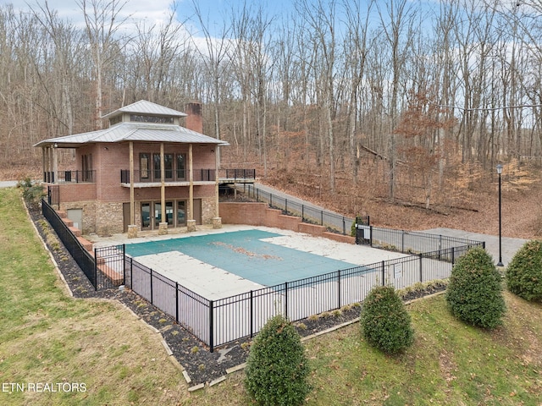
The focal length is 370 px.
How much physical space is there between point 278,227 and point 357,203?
6287 mm

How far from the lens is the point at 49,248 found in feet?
45.9

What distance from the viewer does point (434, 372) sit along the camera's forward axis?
7629 mm

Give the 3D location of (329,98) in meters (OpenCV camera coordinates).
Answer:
(4.53, -8.17, 28.62)

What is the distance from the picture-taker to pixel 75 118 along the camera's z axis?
4019 centimetres

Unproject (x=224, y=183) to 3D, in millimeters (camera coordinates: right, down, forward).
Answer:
(-3143, -1355, 24953)

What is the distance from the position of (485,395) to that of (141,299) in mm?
8207

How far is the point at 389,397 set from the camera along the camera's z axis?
6.72 metres

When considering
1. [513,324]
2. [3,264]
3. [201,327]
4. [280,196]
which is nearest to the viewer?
[201,327]

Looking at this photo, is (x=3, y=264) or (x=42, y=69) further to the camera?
(x=42, y=69)

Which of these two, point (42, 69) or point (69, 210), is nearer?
point (69, 210)

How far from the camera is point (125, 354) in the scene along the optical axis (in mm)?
6992

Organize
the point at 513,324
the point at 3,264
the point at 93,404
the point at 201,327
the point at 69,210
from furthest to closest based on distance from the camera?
the point at 69,210, the point at 3,264, the point at 513,324, the point at 201,327, the point at 93,404

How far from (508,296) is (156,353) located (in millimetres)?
10509

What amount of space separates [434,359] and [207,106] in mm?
43304

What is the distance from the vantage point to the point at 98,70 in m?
28.1

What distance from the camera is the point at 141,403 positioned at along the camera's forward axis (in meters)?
5.85

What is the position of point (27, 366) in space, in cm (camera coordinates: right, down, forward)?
(-454, 306, 684)

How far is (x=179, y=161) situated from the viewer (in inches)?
874

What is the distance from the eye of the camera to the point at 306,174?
3225 centimetres

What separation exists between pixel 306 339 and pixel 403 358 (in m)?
2.09

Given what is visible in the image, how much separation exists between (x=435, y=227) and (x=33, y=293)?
2135 cm

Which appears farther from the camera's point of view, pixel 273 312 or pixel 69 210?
pixel 69 210
